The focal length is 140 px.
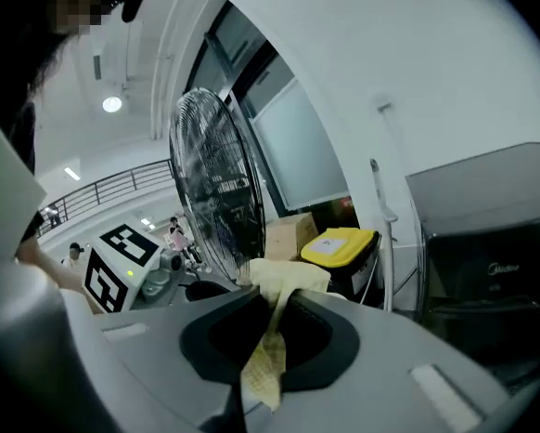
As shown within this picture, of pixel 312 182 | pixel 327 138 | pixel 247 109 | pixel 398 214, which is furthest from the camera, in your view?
pixel 247 109

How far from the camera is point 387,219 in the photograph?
251mm

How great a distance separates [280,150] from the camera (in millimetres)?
1486

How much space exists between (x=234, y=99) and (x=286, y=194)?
1.478m

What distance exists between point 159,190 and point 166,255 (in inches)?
198.12

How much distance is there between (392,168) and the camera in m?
0.593

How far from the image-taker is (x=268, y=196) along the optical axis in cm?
181.8

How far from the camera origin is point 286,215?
5.768ft

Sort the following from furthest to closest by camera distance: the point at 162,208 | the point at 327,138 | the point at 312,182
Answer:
the point at 162,208 → the point at 312,182 → the point at 327,138

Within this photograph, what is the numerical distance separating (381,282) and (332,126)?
44.53 inches

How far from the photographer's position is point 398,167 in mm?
566

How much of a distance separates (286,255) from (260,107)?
1744 mm

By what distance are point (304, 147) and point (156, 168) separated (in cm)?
480.6

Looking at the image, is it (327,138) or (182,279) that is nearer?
(182,279)

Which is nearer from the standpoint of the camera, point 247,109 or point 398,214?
point 398,214

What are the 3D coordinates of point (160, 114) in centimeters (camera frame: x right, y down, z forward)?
(-330.4, -305.6, 308.3)

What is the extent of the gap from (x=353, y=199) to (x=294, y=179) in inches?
31.54

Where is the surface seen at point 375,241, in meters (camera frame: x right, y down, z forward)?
(0.609, 0.142, 0.687)

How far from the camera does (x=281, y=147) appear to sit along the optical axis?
146.3 centimetres

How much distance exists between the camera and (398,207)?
626 millimetres

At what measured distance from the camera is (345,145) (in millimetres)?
729

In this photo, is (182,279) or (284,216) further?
(284,216)

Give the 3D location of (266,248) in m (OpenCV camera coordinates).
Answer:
(-0.032, 0.306, 1.319)
